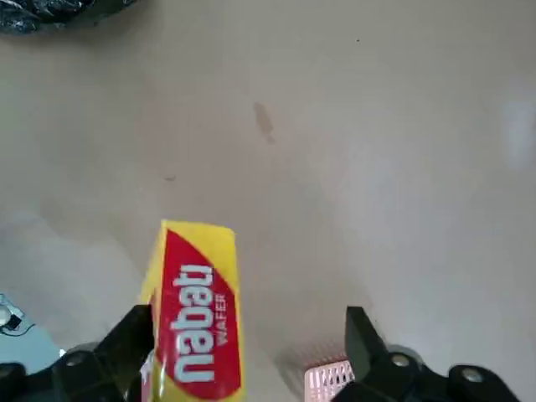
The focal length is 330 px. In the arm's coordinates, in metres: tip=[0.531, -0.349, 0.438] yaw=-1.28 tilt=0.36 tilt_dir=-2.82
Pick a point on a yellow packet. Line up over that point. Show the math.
Yellow packet: at (190, 288)
Going straight down, the gripper lands at: (265, 114)
Error right in the image ≈ -0.023 m
Error up in the image ≈ 0.029 m, ignoring height (the point only appears below the landing spot because of the viewpoint)
Image right, in the arm's axes = (cos(yaw), sin(yaw)) = (cos(-1.28), sin(-1.28)) = (0.287, -0.958)
Image up, in the arm's axes = (-sin(yaw), cos(yaw)) = (0.958, 0.287)
Move = error right × image right + error up × image up = -0.023 × (0.287, -0.958) + 0.029 × (0.958, 0.287) = (0.021, 0.030) m
Target = tip + move = (0.531, -0.349) + (0.021, 0.030) = (0.552, -0.319) m
Distance to move = √(0.021² + 0.030²) = 0.037 m
Lined up to begin with (within 0.02 m)? 0.037 ≥ 0.02, so no
